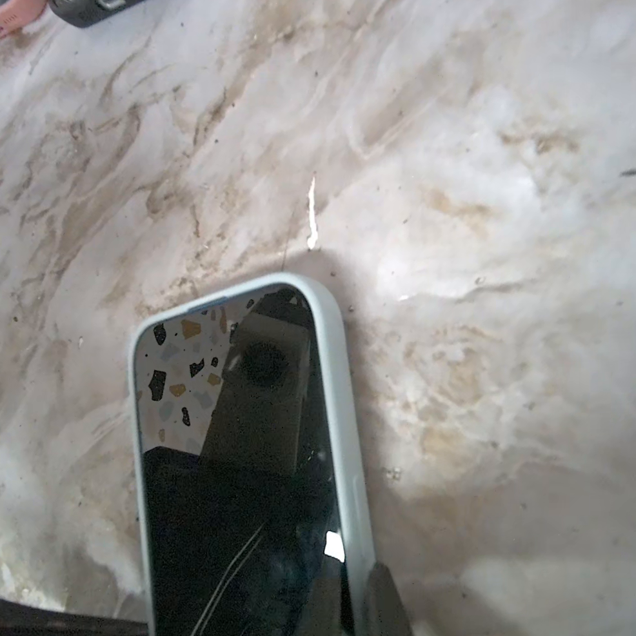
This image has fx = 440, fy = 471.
Q: Which way and how far, horizontally and vertically, to line the fingers up with the phone case at column 21, row 11?
A: left 146 mm, up 124 mm
Q: Checking: how far is the phone case at column 21, row 11 from my camera right now?
A: roughly 193 mm
